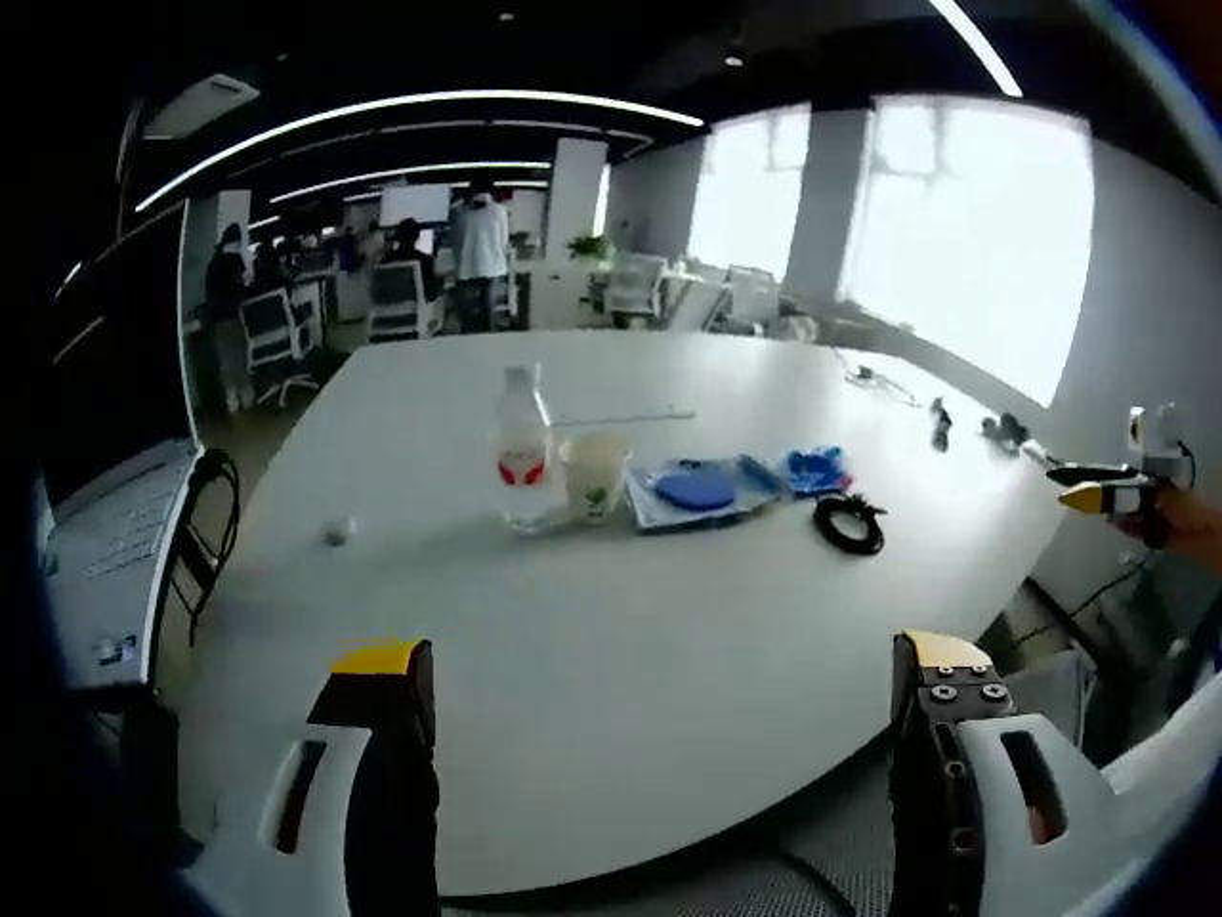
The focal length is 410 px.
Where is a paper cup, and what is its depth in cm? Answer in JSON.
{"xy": [587, 449], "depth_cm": 43.5}
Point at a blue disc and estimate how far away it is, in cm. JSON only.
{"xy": [697, 491], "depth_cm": 49.9}
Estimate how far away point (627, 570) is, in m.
0.39
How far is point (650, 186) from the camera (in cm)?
475.1
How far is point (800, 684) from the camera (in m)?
0.29
